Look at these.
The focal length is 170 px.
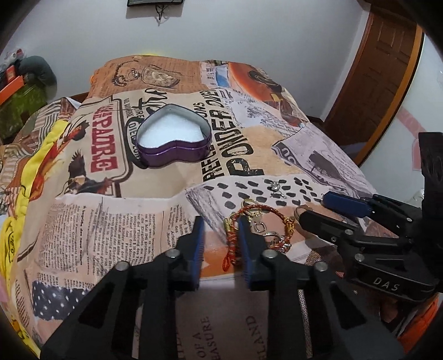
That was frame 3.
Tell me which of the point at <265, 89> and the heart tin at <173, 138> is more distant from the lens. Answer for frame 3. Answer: The point at <265, 89>
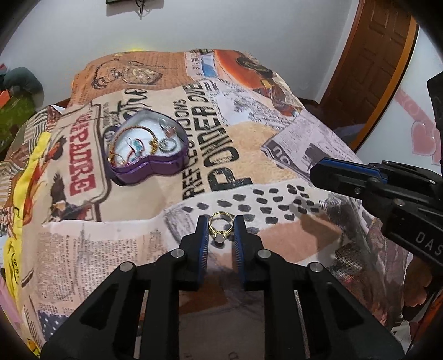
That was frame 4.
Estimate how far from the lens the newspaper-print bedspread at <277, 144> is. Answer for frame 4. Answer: 21.9 centimetres
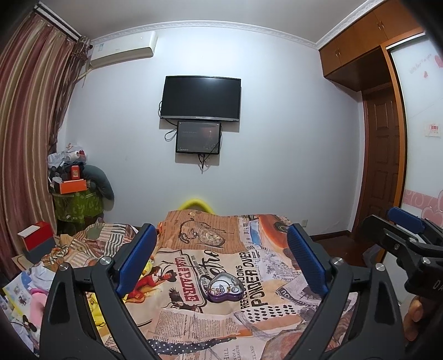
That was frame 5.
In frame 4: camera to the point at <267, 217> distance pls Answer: 14.5 centimetres
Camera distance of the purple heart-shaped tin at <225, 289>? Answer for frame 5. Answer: 39.7 centimetres
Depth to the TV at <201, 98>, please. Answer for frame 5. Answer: 142.9 centimetres
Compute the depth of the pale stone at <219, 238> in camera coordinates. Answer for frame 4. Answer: 12.9 centimetres
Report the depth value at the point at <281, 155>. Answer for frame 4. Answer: 21.1 centimetres
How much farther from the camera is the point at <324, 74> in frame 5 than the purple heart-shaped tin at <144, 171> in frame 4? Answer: 134.6 centimetres
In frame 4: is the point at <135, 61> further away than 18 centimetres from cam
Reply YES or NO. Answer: YES
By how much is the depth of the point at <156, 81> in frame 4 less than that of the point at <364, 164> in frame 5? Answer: 123.6 centimetres
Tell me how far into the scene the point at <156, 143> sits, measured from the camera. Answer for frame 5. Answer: 151.7 centimetres
